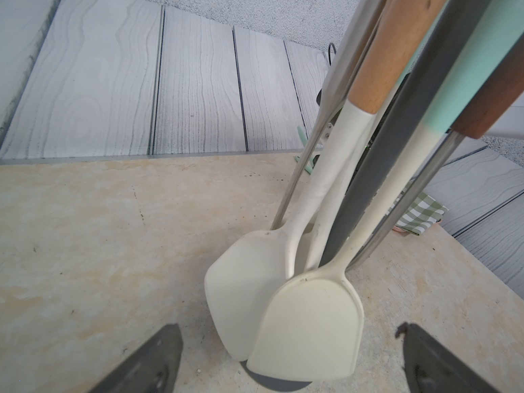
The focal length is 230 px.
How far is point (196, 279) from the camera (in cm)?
32.4
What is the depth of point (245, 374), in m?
0.265
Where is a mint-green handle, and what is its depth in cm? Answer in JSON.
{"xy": [517, 5], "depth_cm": 7.6}
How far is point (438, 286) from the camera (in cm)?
46.8
